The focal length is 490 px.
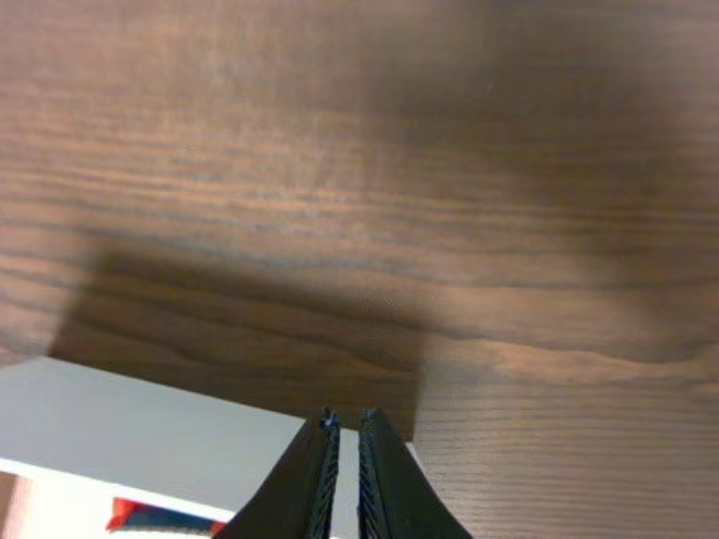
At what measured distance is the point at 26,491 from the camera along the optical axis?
8.94 inches

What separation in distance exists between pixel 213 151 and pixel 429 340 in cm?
14.1

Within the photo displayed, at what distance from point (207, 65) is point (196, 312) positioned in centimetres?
12.2

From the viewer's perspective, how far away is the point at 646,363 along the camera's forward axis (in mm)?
246

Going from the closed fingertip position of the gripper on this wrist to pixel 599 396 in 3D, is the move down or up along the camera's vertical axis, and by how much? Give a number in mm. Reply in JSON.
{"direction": "down", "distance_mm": 29}

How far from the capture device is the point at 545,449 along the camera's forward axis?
0.795ft

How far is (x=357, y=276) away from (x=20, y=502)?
7.69 inches

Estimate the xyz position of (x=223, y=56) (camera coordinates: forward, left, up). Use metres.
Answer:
(0.237, 0.067, 0.106)

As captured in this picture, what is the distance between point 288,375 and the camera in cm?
23.7

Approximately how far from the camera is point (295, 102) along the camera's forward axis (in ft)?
0.78

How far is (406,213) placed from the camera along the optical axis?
0.24m

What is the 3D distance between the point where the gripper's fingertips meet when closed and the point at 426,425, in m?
0.15

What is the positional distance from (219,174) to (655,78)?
225 mm

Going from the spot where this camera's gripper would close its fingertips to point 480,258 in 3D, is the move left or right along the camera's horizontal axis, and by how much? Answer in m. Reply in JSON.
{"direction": "right", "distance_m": 0.062}

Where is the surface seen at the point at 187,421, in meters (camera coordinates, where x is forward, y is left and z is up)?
(0.195, 0.070, -0.062)

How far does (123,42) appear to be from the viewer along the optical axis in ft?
0.77

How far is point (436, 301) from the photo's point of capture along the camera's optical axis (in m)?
0.24

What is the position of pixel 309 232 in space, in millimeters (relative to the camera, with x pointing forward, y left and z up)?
(238, 25, 18)

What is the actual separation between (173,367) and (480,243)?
16.2 centimetres

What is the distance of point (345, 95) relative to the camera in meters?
0.24

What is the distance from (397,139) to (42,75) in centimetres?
17.8

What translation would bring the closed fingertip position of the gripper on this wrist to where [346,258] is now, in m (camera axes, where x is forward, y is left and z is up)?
(0.144, 0.004, 0.040)
